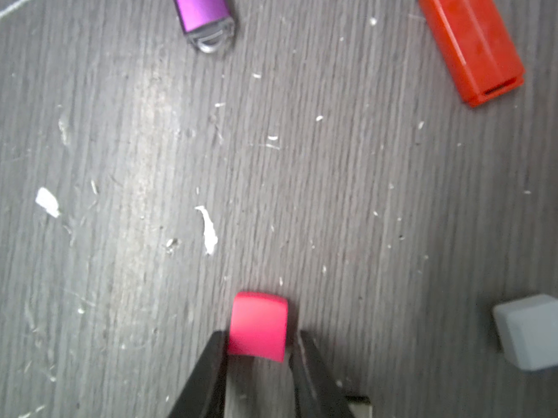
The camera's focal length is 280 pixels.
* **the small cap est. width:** 1.8 centimetres
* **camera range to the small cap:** 8.8 centimetres
